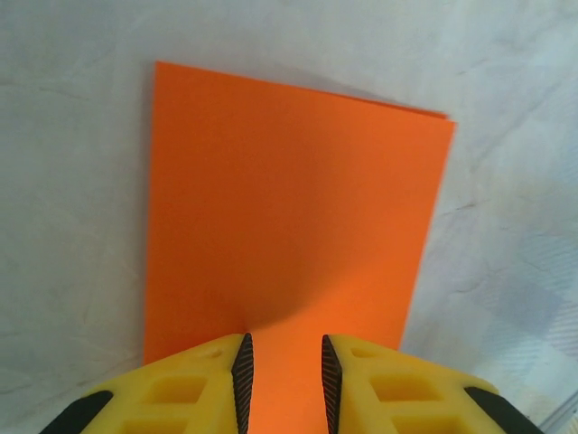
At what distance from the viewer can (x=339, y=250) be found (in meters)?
0.107

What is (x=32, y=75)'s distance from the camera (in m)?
0.056

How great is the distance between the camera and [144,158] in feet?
0.230

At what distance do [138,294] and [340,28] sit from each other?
3.07 inches

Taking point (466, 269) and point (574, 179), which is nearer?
point (466, 269)

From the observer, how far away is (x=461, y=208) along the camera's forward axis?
0.145 metres

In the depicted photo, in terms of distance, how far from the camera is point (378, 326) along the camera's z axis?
13.6 centimetres

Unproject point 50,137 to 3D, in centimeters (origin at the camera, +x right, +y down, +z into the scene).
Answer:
(-4.0, -1.4, 6.0)

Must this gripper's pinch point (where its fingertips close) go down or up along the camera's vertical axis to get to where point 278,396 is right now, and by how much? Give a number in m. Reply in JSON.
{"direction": "down", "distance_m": 0.024}

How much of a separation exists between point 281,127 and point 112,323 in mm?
58

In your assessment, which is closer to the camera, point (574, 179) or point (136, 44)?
point (136, 44)

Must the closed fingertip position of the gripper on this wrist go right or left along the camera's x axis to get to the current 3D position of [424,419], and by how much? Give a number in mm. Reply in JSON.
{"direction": "right", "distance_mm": 22}

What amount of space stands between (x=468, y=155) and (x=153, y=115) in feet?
0.381

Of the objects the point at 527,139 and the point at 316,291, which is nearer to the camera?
the point at 316,291

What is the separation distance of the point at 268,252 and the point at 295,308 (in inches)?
0.93

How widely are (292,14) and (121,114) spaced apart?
42 millimetres

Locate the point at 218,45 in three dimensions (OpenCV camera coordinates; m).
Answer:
(-0.013, -0.034, 0.070)

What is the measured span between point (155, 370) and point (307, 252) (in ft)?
0.159

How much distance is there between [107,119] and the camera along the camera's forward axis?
0.064 m

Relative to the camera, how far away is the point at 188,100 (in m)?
0.070

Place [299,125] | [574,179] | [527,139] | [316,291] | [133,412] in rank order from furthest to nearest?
[574,179] → [527,139] → [316,291] → [299,125] → [133,412]

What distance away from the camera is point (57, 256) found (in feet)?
0.221

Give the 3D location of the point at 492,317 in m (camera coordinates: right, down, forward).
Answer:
(0.125, 0.060, 0.210)

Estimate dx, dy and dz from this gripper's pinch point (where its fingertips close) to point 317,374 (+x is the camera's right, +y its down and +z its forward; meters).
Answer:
(0.011, 0.020, 0.032)

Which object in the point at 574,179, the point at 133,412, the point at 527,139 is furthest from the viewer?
the point at 574,179

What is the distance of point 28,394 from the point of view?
73 mm

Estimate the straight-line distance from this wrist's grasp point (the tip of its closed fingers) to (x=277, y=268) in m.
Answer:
0.022
